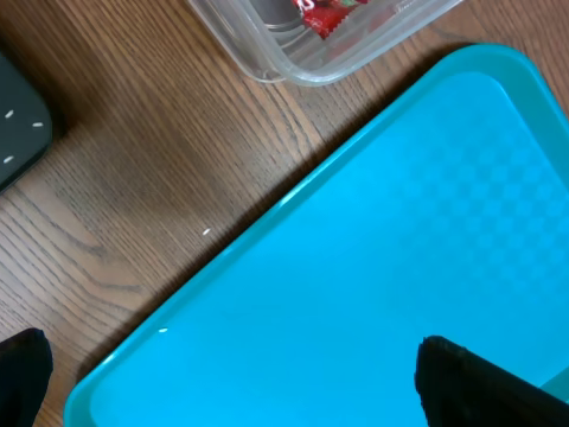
required lateral move for the red wrapper: Right
the black tray seen at 0,93 left-right relation to gripper: Left
lateral correction for the teal serving tray seen at 440,235: Right
the red wrapper vertical misalignment, end effector frame: 7 centimetres up
the black tray seen at 0,93 vertical alignment error from the gripper axis, hand camera: 4 centimetres up
fingertips to the teal serving tray seen at 440,235 along approach axis: 17 centimetres
